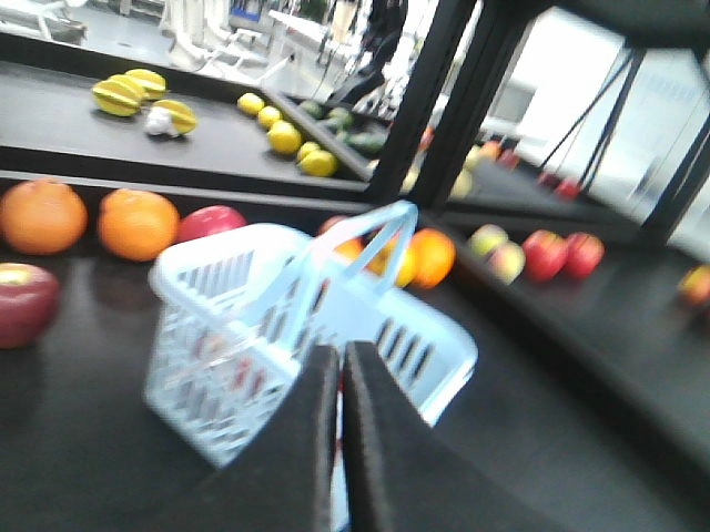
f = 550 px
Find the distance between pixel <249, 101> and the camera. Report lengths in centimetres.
153.9 centimetres

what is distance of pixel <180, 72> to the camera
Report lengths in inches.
57.7 inches

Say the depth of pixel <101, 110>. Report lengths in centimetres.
119.9 centimetres

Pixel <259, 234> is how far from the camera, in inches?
22.7 inches

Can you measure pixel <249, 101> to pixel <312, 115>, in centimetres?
21.3 centimetres

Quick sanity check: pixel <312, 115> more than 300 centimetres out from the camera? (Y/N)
N

